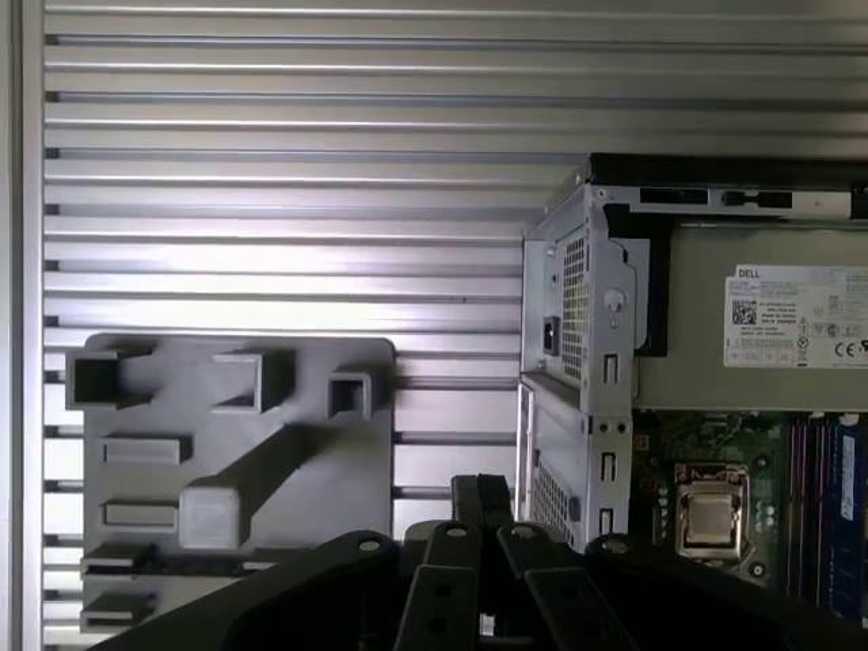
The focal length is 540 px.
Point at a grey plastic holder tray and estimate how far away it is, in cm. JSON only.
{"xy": [224, 414], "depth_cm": 37.1}
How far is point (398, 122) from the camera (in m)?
0.37
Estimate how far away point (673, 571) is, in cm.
9.8
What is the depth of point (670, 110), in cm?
36.8
